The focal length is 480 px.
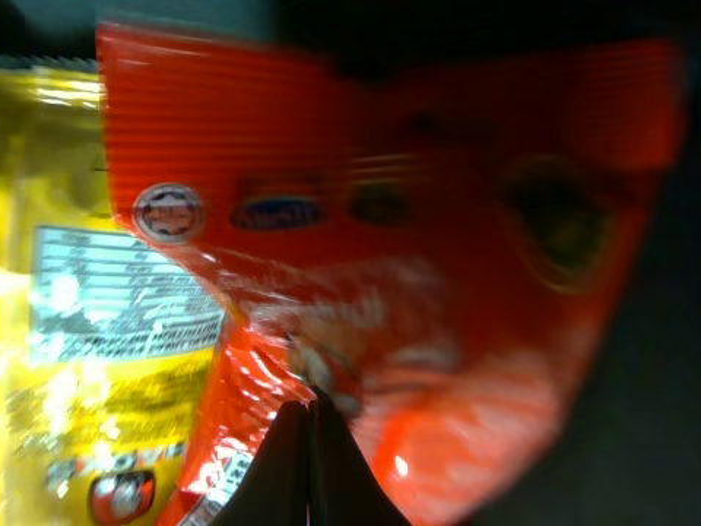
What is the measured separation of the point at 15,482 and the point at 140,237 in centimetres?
6.8

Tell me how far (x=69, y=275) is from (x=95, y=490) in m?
0.064

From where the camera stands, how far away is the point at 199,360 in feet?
0.376

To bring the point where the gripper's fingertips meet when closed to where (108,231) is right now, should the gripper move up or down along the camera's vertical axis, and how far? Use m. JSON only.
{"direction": "up", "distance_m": 0.041}

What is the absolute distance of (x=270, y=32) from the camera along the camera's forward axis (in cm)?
10.1

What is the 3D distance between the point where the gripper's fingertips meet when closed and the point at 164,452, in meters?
0.052

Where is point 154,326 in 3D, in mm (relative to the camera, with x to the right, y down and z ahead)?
(-43, 14, 101)

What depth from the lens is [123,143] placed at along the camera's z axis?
0.089m

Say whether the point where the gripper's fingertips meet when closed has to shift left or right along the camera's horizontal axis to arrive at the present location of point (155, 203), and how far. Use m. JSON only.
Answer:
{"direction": "left", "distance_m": 0.029}

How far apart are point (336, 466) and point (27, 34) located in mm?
105

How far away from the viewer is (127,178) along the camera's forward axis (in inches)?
3.55

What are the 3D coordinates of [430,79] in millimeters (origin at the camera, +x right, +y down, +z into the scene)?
(19, -44, 117)

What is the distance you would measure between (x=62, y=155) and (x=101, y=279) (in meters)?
0.025

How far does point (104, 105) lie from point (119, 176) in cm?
1.4

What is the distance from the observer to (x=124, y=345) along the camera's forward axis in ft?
0.326

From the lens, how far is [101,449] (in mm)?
112

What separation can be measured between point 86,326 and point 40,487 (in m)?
0.048

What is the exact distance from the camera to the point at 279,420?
0.083 meters

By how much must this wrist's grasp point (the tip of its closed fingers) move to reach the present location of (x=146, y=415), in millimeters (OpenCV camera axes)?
(-41, 4, 20)

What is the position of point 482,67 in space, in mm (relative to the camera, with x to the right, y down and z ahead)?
(32, -48, 120)

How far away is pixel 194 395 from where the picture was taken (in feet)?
0.394

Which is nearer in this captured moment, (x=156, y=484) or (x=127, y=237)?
(x=127, y=237)

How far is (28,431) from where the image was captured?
3.87 inches

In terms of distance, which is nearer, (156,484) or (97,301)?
(97,301)

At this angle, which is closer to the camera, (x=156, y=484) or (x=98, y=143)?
(x=98, y=143)
